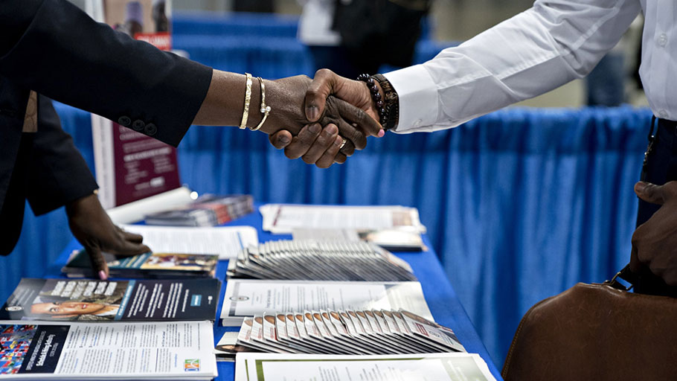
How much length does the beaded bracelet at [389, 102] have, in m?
I'd say 0.078 metres.
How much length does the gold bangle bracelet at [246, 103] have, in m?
I'd say 0.071 metres.
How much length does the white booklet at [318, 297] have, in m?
I'd say 0.242 metres.
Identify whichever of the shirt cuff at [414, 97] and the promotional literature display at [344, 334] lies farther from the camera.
The shirt cuff is the farther one.
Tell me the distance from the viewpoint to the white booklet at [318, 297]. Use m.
Approximately 1.152 metres.
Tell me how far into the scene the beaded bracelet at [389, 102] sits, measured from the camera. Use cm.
About 135.4 centimetres.
